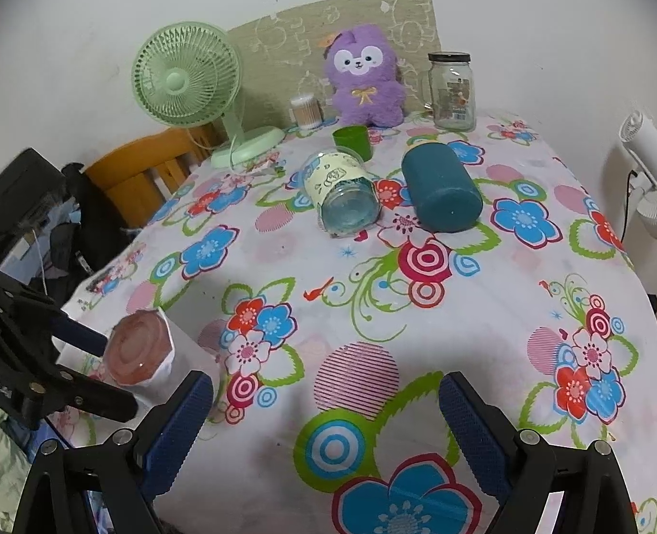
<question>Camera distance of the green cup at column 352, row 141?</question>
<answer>about 38.9 centimetres</answer>
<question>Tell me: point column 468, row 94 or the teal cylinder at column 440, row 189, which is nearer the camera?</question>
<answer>the teal cylinder at column 440, row 189</answer>
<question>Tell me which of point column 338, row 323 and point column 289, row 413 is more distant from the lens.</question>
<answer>point column 338, row 323</answer>
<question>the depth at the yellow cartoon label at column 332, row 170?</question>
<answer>about 27.0 centimetres</answer>
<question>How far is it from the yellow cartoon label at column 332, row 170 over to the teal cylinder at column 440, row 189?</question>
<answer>about 10.1 centimetres</answer>
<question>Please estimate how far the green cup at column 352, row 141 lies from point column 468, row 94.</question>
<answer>about 22.5 centimetres</answer>
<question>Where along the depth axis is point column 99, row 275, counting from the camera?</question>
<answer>about 58.2 centimetres</answer>
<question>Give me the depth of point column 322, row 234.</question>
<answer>about 30.9 centimetres</answer>
